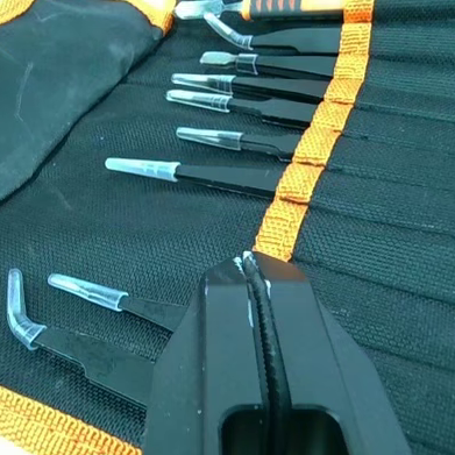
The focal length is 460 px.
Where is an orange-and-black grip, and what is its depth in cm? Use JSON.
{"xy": [301, 2], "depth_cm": 16.4}
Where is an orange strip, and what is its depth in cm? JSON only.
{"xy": [276, 235], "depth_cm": 11.2}
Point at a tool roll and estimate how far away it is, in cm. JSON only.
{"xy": [421, 201], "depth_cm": 11.1}
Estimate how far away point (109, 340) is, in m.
0.104
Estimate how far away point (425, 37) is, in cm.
14.6
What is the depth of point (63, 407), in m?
0.095
